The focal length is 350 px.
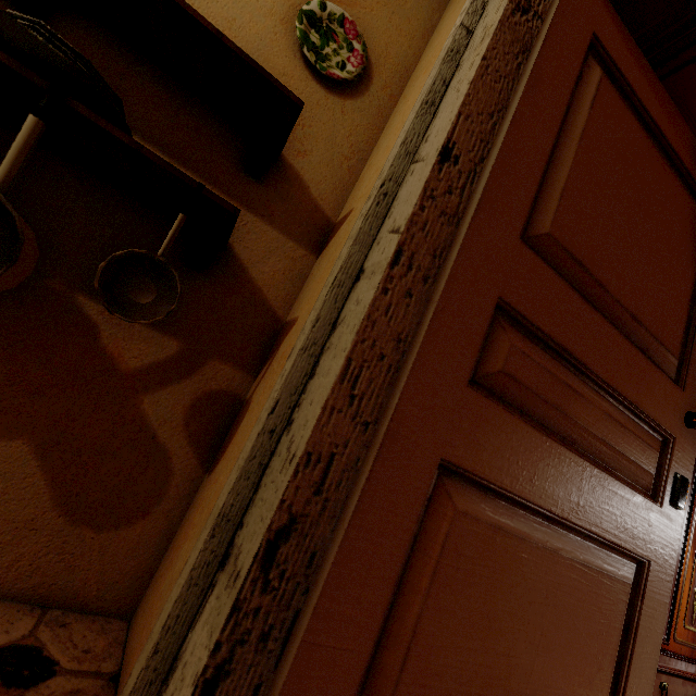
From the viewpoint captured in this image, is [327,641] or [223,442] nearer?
[327,641]

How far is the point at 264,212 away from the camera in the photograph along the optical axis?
1236 mm

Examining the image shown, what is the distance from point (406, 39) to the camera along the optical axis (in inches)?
60.6

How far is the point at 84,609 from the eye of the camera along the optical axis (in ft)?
3.19

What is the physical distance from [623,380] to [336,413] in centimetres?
84

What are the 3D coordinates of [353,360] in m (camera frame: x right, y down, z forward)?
(0.01, 0.02, 0.63)

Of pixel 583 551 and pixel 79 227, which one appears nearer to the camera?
pixel 583 551

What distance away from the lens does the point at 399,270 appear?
26.7 inches

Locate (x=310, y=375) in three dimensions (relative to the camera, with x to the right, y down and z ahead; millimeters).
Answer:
(-79, 58, 729)

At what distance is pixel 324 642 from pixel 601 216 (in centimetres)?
115

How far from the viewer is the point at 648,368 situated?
1.00 metres

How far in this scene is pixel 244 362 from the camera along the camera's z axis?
3.89ft

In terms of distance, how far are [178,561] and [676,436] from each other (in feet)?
4.84

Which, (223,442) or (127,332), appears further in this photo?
(223,442)

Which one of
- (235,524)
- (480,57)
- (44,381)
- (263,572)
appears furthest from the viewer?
(44,381)

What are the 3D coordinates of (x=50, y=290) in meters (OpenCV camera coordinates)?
(-0.83, -0.16, 0.97)

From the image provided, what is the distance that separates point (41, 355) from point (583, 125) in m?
1.58

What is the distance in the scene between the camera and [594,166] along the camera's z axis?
3.03ft

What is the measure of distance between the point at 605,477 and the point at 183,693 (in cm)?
100

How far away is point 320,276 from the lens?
1123 mm

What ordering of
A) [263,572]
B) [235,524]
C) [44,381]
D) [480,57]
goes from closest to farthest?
[263,572] → [235,524] → [480,57] → [44,381]

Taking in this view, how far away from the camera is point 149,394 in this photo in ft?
3.48

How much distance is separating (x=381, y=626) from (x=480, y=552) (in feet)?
0.78
